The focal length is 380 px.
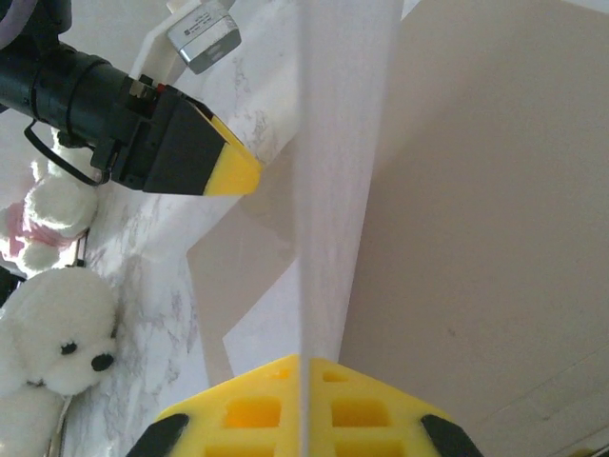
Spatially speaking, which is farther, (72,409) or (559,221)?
(72,409)

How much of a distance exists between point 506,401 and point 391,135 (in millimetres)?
160

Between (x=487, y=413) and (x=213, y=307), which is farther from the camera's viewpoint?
(x=213, y=307)

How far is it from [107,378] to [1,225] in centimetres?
40.7

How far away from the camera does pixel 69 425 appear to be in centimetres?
39.8

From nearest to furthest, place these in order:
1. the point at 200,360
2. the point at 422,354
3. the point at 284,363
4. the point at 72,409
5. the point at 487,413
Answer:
1. the point at 284,363
2. the point at 487,413
3. the point at 422,354
4. the point at 200,360
5. the point at 72,409

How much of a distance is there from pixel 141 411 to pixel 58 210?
1.057 ft

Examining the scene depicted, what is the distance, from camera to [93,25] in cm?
55.0

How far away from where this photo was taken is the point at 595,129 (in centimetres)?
15.8

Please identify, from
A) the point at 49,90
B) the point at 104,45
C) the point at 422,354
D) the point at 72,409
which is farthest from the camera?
the point at 104,45

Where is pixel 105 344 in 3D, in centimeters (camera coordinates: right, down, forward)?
(-20.2, 11.4, 37.7)

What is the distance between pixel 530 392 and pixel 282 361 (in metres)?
0.109

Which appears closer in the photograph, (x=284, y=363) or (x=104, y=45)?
(x=284, y=363)

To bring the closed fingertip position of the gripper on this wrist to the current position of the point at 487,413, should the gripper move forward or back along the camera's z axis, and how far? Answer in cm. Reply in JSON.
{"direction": "forward", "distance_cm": 5.4}

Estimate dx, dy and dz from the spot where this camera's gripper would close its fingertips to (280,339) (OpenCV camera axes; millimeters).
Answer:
(-16, 32, 144)

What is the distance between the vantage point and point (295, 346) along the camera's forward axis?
227 mm

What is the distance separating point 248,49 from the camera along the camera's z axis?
0.444 meters

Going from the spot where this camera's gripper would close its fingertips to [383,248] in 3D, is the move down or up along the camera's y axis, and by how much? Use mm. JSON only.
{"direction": "up", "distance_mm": 27}

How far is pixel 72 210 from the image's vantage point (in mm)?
516

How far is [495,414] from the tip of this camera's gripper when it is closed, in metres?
0.097

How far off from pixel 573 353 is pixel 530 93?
0.124 meters

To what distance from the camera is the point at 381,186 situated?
22.8cm

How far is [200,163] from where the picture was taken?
0.731 ft

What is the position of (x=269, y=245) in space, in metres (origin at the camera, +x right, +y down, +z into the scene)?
(-0.026, 0.010, 0.280)

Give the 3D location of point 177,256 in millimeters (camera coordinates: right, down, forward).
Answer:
(-127, 25, 373)

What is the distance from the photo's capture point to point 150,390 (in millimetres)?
317

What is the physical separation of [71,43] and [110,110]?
1.502 ft
